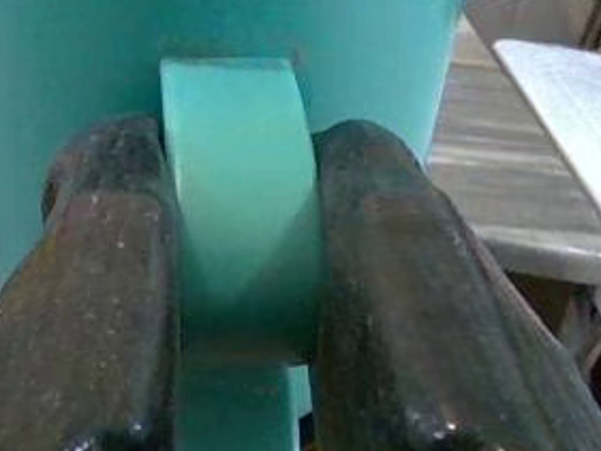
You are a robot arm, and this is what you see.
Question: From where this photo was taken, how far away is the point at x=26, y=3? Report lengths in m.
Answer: 0.096 m

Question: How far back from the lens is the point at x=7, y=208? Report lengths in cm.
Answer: 12.3 cm

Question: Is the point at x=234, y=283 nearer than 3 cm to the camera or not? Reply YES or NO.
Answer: NO

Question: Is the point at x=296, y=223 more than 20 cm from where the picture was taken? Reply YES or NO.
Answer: NO

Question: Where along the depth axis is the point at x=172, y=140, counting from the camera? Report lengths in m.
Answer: 0.085 m

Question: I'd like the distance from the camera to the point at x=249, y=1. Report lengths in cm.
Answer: 9.2 cm

